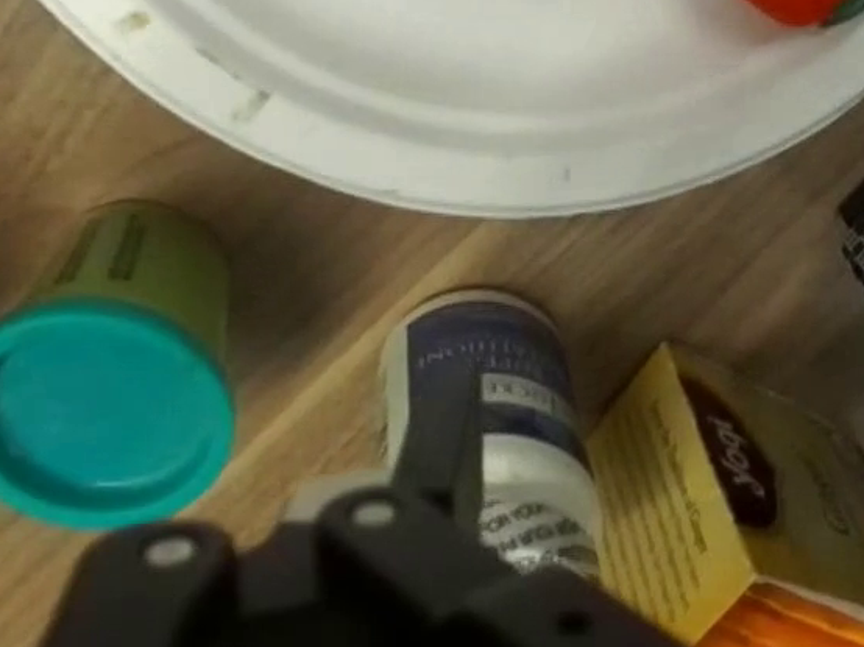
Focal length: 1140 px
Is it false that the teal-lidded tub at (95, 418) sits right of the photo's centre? yes
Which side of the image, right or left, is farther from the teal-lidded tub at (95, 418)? right
